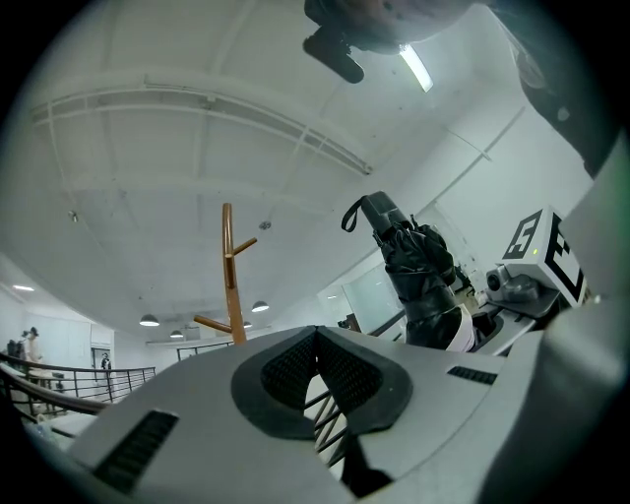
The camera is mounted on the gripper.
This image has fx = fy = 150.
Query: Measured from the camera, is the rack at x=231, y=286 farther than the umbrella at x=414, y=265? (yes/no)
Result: Yes
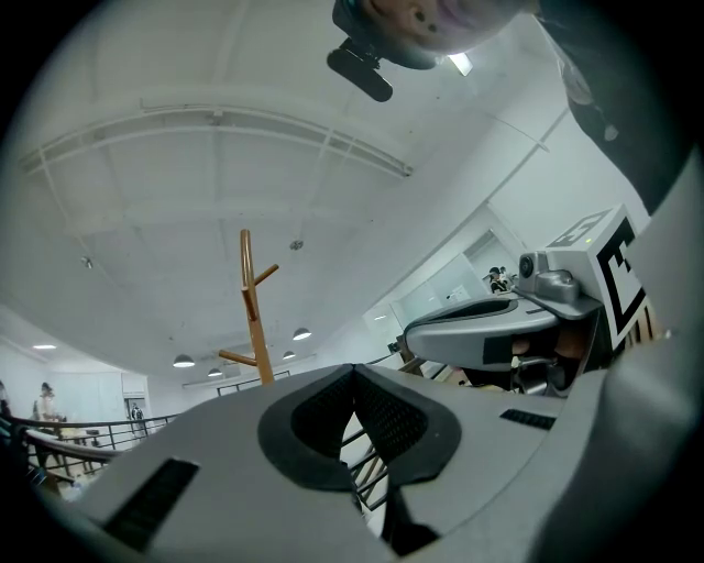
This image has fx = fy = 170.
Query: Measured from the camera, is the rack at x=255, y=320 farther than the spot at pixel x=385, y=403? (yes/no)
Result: Yes
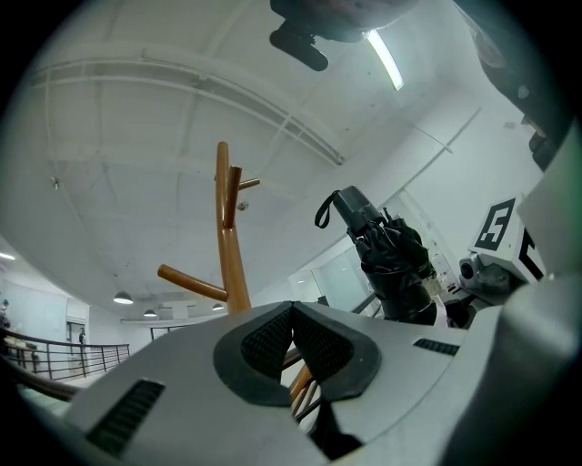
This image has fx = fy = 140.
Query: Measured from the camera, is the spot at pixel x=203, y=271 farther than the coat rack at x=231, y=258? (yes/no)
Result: Yes
